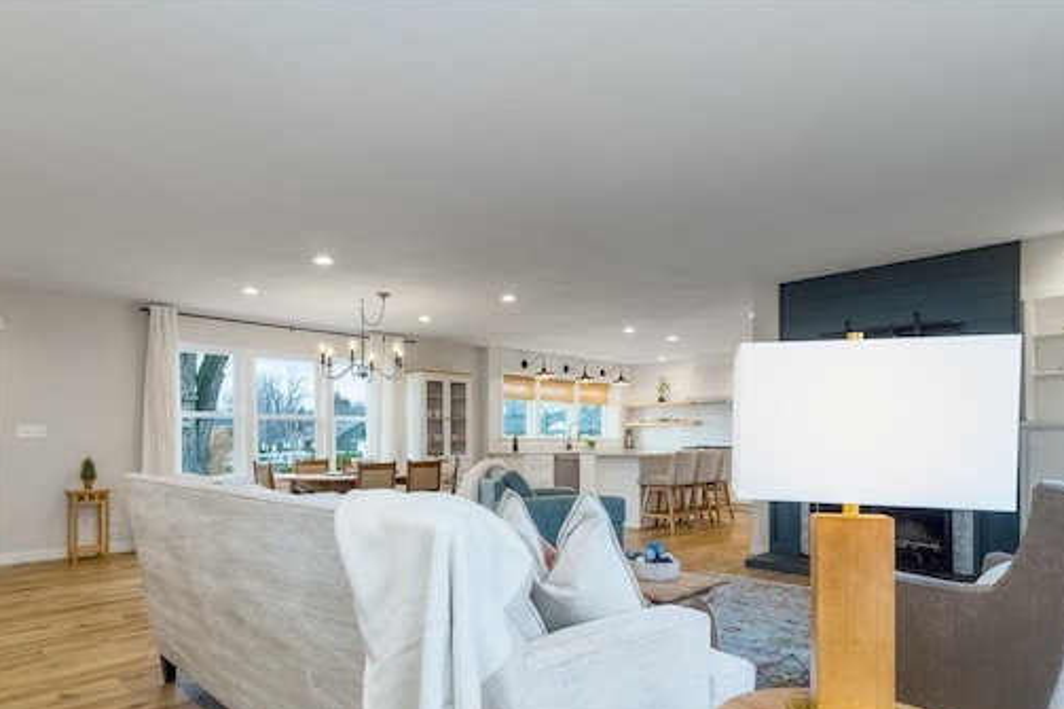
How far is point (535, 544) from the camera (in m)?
1.689
